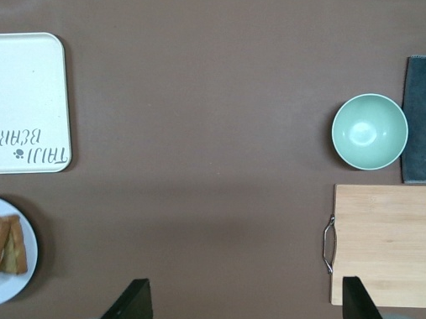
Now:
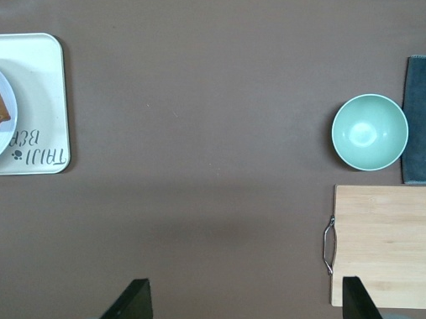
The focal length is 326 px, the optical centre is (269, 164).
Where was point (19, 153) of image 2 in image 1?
[21, 152]
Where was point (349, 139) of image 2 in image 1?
[349, 139]
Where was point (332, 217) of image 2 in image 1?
[332, 216]
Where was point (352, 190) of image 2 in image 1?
[352, 189]
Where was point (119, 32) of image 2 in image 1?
[121, 31]
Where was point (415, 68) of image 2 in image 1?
[415, 68]
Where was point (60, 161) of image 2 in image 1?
[61, 160]
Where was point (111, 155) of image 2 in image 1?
[112, 154]
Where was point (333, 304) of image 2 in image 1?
[333, 303]
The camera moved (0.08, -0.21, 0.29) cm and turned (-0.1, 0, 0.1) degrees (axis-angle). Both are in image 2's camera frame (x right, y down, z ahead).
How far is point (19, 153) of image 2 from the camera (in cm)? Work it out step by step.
Same point in image 1: (21, 152)
Lens distortion: small
Corrected for the turn = (21, 152) rotated by (0.1, 0, -0.1) degrees = (21, 152)
Shift in x = 21 − 19 = 2 px, too small to triangulate
Depth ≈ 62.8 cm
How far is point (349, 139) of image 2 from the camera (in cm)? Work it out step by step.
Same point in image 1: (349, 139)
Lens distortion: small
Corrected for the turn = (349, 139) rotated by (0.1, 0, -0.1) degrees = (349, 138)
Shift in y = 138 − 139 = -1 px, too small to triangulate
Depth ≈ 60.1 cm
